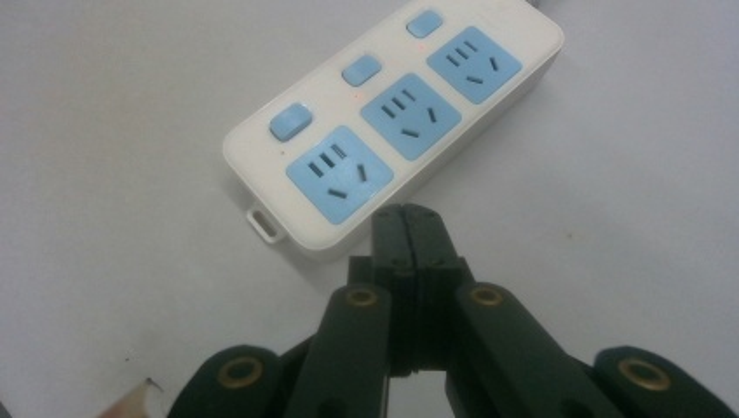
Which has fewer pixel columns between it and the image's right edge: the blue switch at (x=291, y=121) or the socket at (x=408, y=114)?
The socket.
If you cut out the blue switch and the socket and pasted them in a row keeping their left-to-right order, which would be leftmost, the socket or the blue switch?
The blue switch.
